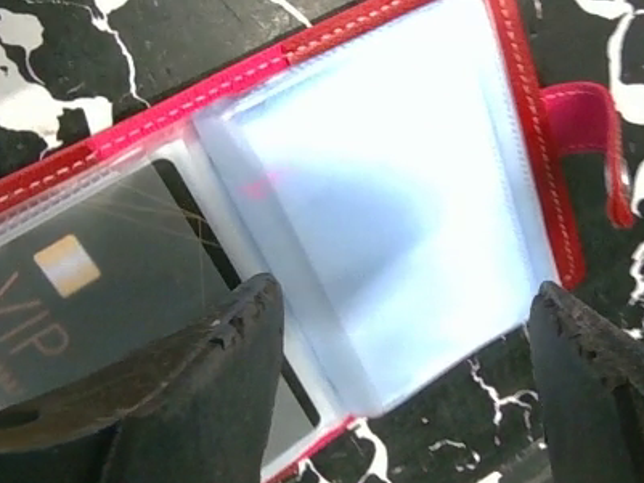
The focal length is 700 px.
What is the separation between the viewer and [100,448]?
67 millimetres

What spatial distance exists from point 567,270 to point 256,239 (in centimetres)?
9.8

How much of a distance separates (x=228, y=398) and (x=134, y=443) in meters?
0.034

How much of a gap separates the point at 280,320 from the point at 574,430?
0.065m

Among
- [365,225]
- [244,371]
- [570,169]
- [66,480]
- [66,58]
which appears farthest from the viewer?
[570,169]

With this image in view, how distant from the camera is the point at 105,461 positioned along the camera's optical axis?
0.222ft

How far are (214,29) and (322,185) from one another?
4.1cm

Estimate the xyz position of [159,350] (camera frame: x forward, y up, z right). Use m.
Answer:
(0.106, -0.016, -0.023)

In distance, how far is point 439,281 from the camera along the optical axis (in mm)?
181

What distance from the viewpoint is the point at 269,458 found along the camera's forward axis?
0.184 m

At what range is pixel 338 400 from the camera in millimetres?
188

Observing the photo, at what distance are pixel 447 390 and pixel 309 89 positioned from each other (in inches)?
4.29

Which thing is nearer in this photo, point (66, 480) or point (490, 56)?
point (66, 480)

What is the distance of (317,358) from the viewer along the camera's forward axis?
180 millimetres

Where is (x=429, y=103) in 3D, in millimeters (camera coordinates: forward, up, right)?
(159, 32, 25)

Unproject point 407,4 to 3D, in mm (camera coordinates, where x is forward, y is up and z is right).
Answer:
(155, 54, 20)

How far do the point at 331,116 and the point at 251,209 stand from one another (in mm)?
27

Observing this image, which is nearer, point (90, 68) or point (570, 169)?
point (90, 68)

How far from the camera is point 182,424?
0.288 ft

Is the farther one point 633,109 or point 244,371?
point 633,109

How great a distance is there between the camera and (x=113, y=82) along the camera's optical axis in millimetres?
144

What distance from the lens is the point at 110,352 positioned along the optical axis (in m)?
0.155

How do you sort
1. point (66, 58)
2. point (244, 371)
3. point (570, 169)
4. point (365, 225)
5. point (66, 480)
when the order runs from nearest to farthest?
point (66, 480) → point (244, 371) → point (66, 58) → point (365, 225) → point (570, 169)
